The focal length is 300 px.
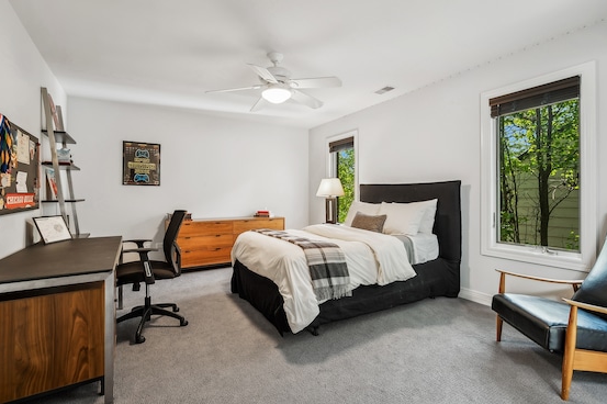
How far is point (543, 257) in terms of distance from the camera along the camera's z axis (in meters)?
2.85

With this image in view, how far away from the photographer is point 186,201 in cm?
522

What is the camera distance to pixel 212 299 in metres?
3.53

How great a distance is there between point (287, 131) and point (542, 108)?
4.25m

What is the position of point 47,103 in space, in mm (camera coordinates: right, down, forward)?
(-2552, -982, 2982)

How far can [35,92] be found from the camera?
2814 mm

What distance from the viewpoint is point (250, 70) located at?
343 cm

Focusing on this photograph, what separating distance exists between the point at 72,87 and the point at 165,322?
339 cm

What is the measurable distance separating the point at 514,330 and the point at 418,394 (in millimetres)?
1428

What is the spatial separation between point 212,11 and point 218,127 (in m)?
3.28

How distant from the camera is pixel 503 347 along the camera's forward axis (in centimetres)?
241

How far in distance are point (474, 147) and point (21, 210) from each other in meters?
4.36

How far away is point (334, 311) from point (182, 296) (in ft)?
6.35

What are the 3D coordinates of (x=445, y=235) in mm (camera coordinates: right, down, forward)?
(1684, 396, 3580)

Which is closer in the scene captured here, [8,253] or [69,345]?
[69,345]

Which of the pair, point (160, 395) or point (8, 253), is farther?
point (8, 253)

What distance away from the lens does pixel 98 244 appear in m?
2.61

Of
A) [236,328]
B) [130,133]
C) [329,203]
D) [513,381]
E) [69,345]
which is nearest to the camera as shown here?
[69,345]

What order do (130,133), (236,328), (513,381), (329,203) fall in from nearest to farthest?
(513,381)
(236,328)
(130,133)
(329,203)

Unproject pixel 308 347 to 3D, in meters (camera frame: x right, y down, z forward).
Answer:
(0.04, 1.16, 2.41)

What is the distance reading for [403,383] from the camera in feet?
6.45

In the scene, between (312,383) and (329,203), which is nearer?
(312,383)

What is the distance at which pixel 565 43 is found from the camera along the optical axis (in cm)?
270
